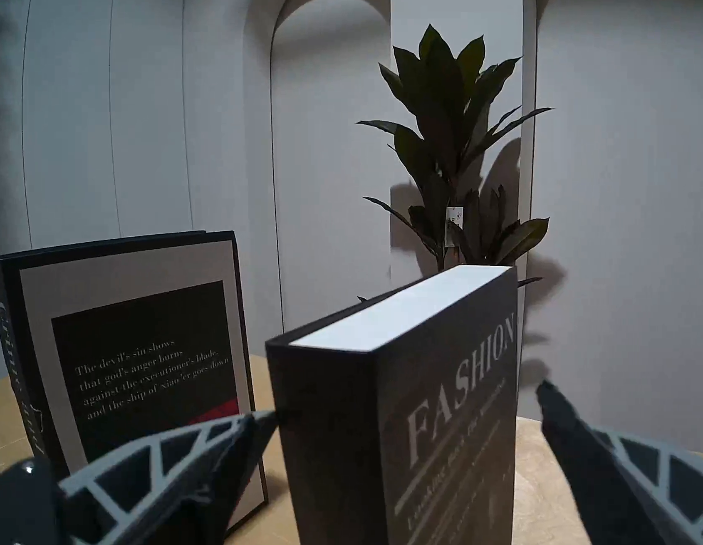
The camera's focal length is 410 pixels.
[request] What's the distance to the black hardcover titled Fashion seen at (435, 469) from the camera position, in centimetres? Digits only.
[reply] 13.6
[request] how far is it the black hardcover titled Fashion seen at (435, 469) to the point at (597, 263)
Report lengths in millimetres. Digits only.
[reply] 1470
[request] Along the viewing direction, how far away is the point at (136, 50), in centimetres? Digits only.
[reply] 190.1
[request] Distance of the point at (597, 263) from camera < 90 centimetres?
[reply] Nope.
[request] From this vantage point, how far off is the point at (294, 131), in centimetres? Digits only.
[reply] 203.4
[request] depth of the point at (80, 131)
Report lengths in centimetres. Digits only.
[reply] 174.0
